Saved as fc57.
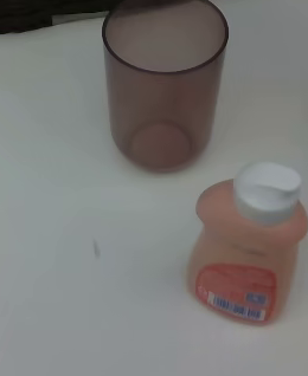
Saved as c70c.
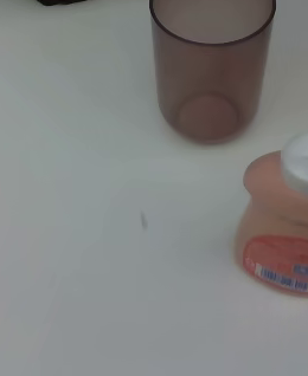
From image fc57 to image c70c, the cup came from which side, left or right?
Left.
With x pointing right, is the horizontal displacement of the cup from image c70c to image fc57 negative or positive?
Negative.
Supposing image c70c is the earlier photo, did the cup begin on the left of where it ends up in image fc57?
No.
